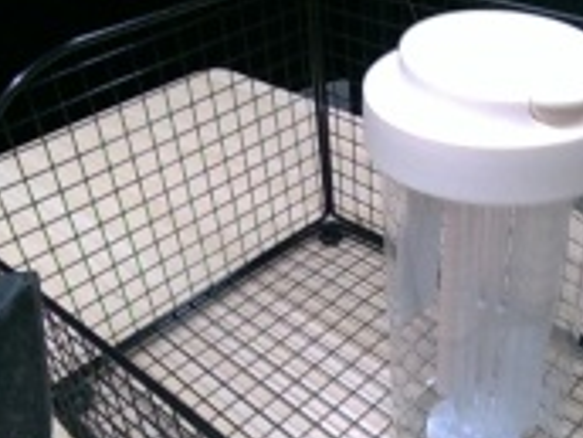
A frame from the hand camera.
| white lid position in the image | (499, 103) |
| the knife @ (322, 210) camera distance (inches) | knife not visible |
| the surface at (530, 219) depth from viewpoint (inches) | 8.3 |
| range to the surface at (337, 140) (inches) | 22.4 |
